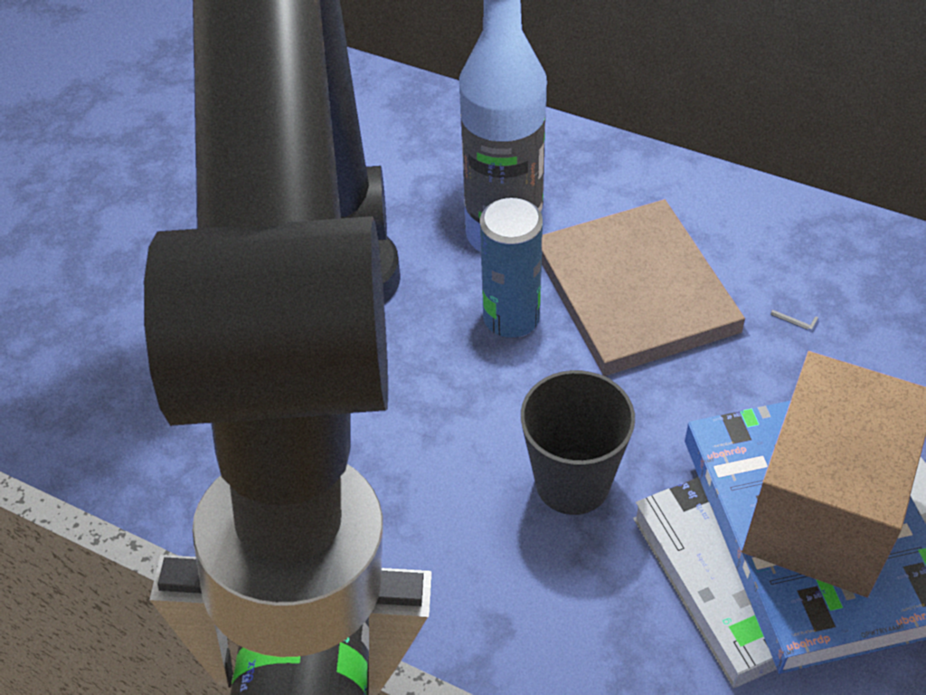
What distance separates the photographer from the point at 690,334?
1080mm

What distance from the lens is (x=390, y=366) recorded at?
1096 millimetres

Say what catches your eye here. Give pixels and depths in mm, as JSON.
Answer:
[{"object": "box", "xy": [637, 287], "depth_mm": 1117}]

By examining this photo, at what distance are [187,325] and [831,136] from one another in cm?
133.3

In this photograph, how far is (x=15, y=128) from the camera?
1.31 m

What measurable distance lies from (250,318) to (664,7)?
1.27 meters

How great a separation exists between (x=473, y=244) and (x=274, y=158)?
771 millimetres

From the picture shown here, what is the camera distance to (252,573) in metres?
0.48

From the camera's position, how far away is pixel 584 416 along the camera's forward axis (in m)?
1.00

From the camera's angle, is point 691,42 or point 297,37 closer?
point 297,37

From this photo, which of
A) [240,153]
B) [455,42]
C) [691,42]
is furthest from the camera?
[455,42]

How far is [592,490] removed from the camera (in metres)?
0.96

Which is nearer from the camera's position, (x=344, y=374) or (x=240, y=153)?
(x=344, y=374)

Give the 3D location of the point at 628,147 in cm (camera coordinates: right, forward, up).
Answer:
(17.3, 126.5, 20.9)

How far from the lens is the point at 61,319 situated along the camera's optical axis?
3.752 feet

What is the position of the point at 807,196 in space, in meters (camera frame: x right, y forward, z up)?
(0.344, 1.212, 0.151)

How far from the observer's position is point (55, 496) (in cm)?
102.2

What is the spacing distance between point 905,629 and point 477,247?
527 mm
